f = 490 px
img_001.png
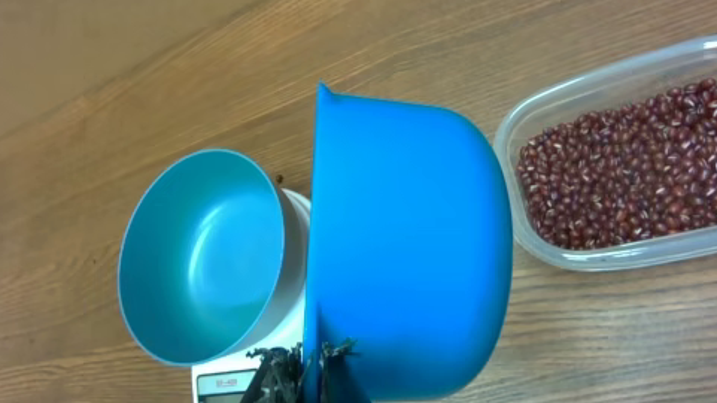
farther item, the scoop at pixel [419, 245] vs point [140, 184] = point [140, 184]
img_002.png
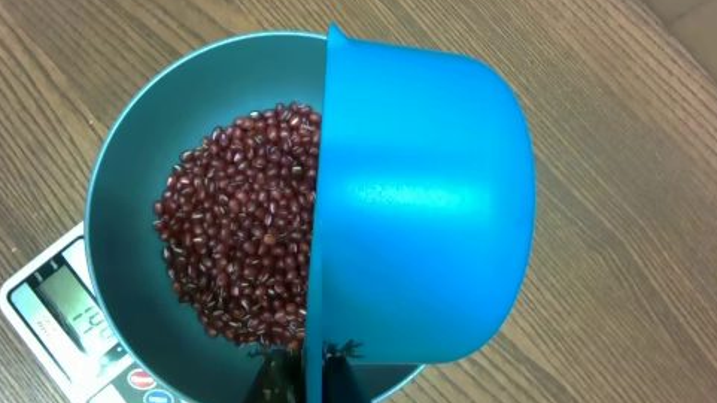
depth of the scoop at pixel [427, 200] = 4.1 inches
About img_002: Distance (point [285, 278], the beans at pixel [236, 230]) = 1.4 inches
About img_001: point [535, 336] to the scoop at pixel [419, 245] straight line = 11.1 inches
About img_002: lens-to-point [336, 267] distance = 4.0 inches
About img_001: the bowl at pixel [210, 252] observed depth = 17.0 inches
